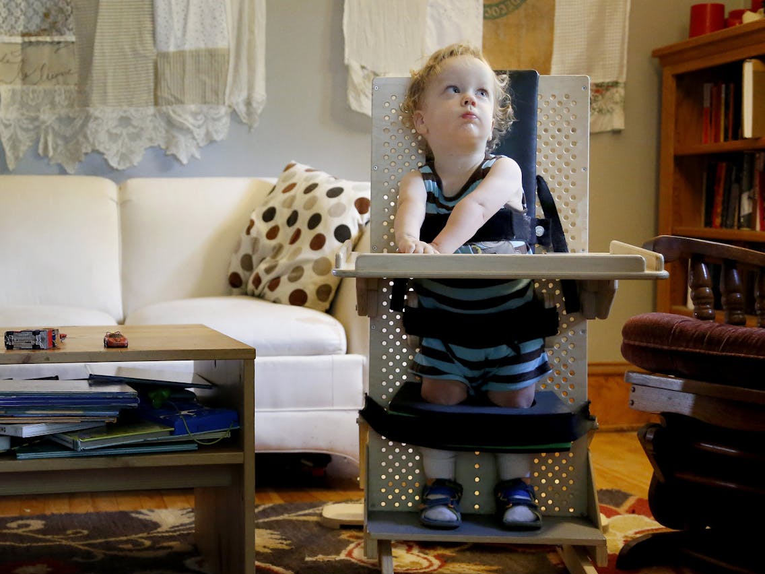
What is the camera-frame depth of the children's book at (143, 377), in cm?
179.4
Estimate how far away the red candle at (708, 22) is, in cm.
307.6
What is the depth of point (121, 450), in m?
1.47
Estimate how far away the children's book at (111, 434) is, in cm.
147.5
